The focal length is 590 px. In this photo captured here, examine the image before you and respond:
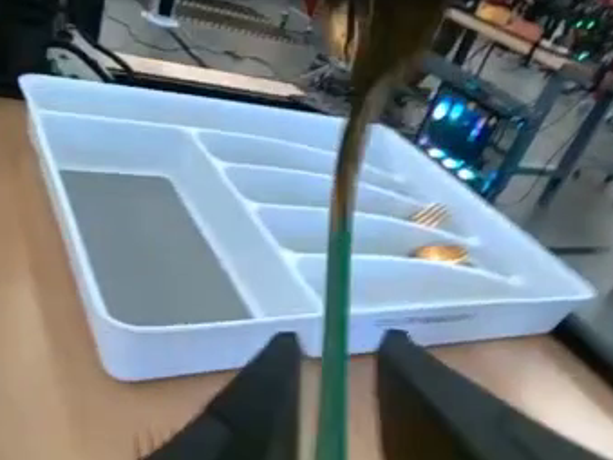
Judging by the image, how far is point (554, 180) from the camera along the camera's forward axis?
383.3 cm

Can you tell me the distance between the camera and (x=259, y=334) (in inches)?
11.95

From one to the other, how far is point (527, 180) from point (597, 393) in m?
3.551

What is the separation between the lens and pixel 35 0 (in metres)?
0.507

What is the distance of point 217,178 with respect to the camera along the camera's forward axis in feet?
1.413

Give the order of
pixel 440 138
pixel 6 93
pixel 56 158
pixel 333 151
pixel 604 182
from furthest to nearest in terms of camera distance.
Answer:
pixel 604 182 → pixel 440 138 → pixel 333 151 → pixel 6 93 → pixel 56 158

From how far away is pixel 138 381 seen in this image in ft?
0.981

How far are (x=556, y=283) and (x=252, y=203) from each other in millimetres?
260

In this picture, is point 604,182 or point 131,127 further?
point 604,182

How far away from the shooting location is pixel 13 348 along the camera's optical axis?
0.952 ft

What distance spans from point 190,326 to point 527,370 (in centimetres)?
27.3

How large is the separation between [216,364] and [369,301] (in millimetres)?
139

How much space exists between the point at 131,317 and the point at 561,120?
389.0cm

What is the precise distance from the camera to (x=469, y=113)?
11.271 feet

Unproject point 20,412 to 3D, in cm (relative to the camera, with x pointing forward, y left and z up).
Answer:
(26.0, 13.2, -8.4)

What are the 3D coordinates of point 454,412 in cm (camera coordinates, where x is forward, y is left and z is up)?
(7.4, -1.9, -2.3)

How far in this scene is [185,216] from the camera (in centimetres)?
45.1

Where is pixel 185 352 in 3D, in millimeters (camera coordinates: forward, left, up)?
(288, 61, -61)

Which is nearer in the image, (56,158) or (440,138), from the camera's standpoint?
(56,158)

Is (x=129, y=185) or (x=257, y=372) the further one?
(x=129, y=185)

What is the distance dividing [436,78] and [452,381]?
3765mm

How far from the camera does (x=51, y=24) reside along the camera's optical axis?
53.0cm

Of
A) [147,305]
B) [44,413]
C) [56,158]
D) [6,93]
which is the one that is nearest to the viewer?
[44,413]
